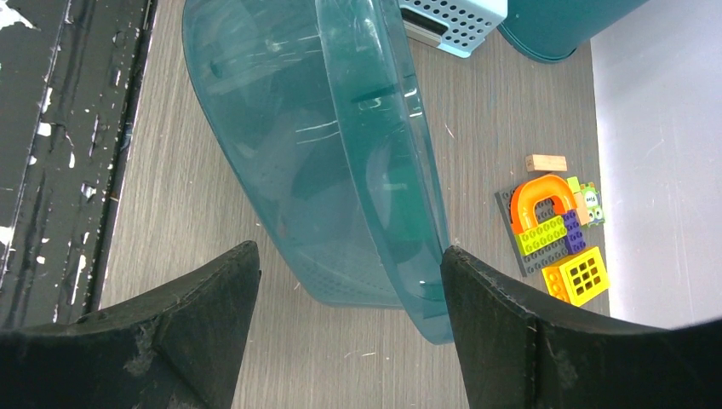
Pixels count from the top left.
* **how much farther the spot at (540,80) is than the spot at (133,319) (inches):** 21
